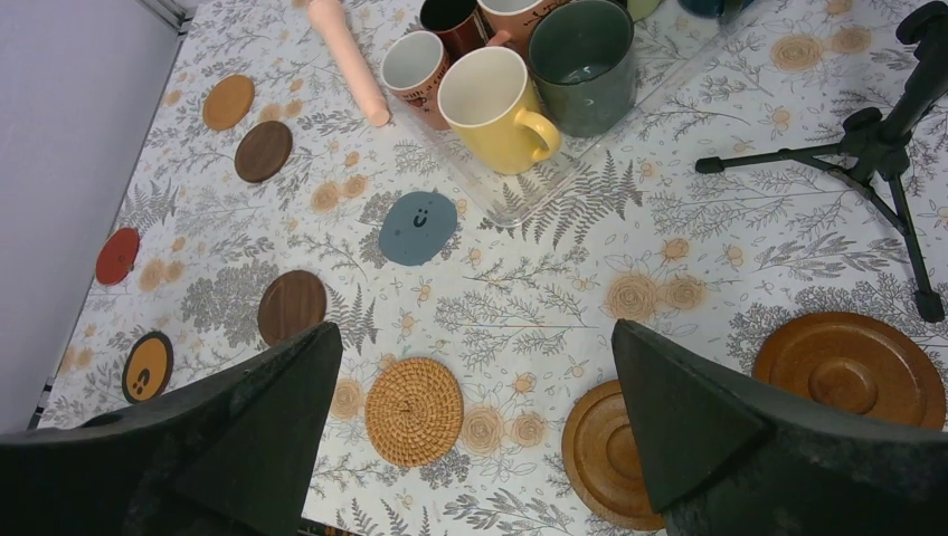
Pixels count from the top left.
the yellow cup overall length	0.117 metres
the yellow cup grasp width	0.072 metres
proximity winner the brown wood coaster near (837,357) vs the dark brown wooden coaster near (291,312)	the brown wood coaster
